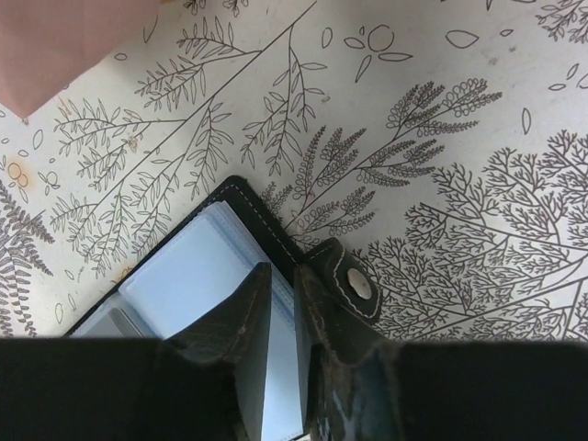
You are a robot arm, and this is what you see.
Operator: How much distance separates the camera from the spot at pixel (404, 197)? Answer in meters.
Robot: about 0.138 meters
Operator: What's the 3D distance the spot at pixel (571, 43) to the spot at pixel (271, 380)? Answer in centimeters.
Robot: about 15.3 centimeters
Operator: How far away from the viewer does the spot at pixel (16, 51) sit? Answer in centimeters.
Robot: about 8.6 centimeters
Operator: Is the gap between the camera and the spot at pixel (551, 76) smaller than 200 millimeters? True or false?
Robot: true
